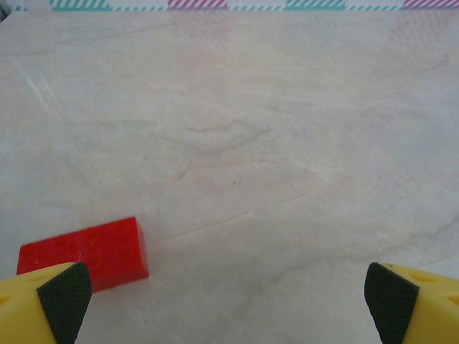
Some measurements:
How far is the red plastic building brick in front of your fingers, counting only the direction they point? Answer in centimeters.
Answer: 5.2
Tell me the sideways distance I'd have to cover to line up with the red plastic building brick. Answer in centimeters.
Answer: left: 6.3
